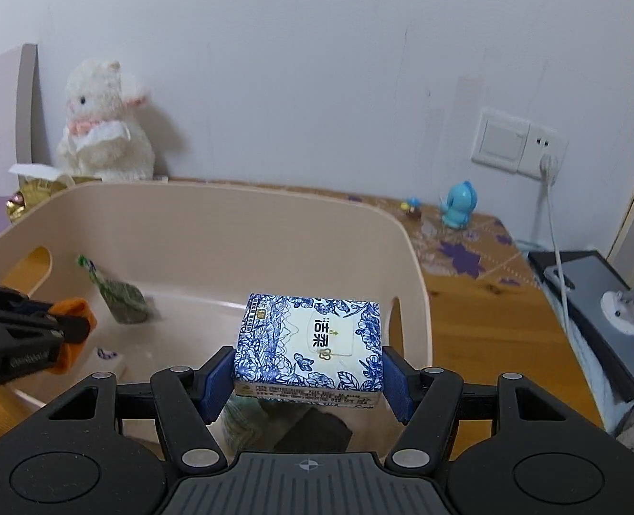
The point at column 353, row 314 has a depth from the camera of 144 millimeters.
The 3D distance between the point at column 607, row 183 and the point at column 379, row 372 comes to 670 millimeters.
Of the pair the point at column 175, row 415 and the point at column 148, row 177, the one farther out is the point at column 148, row 177.
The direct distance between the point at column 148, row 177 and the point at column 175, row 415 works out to 512 millimeters.
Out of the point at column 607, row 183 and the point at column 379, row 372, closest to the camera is the point at column 379, row 372.
